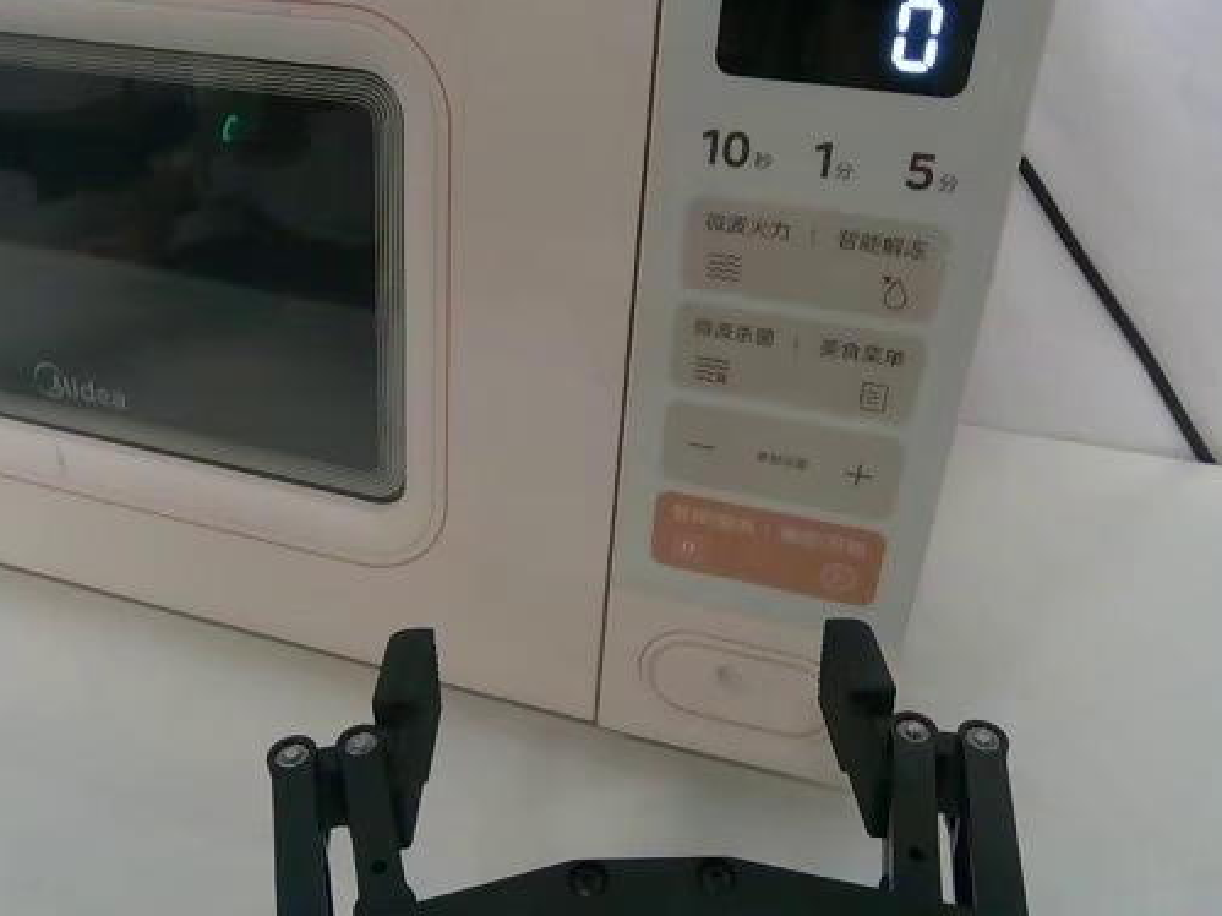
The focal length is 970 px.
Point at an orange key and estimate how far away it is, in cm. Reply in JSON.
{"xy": [770, 549], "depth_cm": 25.5}
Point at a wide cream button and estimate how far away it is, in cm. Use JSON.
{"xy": [745, 669], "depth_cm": 27.1}
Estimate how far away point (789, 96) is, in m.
0.213
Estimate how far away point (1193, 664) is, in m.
0.363
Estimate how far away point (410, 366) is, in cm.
27.0
